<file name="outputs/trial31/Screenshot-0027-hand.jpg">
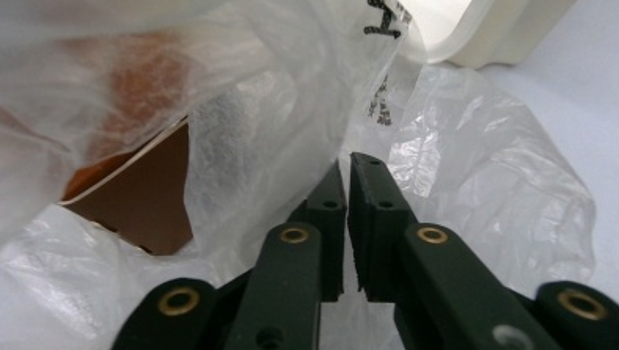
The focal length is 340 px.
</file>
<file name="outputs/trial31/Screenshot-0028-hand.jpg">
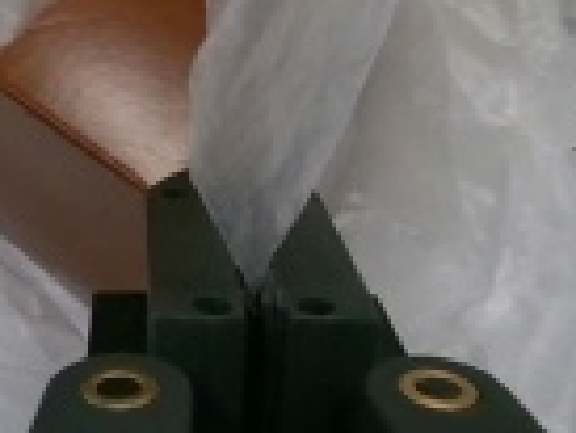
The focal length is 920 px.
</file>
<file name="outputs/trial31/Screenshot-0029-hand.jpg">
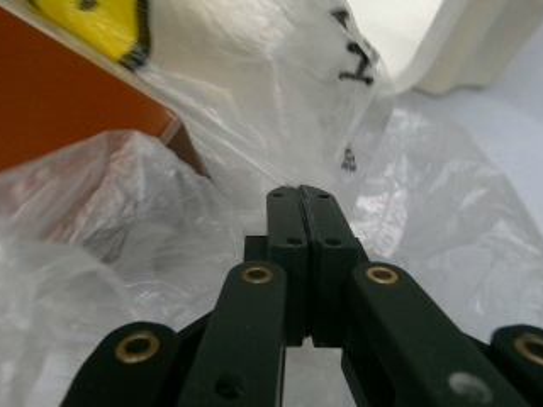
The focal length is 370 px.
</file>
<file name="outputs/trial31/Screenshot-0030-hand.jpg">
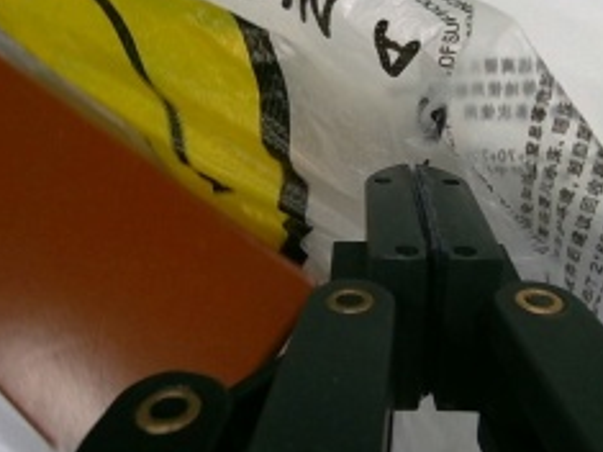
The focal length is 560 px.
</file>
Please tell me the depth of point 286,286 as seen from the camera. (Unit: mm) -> 95 mm
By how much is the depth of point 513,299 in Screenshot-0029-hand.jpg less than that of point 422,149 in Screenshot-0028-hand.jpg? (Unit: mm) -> 23 mm
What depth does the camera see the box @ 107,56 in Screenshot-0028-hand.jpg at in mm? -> 128 mm
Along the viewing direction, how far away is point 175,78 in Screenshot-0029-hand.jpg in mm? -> 158 mm
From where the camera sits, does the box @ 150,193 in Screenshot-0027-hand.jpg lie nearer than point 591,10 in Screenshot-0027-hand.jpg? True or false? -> true
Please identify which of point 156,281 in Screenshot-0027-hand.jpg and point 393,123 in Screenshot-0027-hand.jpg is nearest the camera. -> point 156,281 in Screenshot-0027-hand.jpg
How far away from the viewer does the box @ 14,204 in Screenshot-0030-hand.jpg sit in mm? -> 127 mm
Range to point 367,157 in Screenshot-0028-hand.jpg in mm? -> 123 mm
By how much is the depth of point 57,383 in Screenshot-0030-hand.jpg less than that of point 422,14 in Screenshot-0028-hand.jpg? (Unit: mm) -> 26 mm
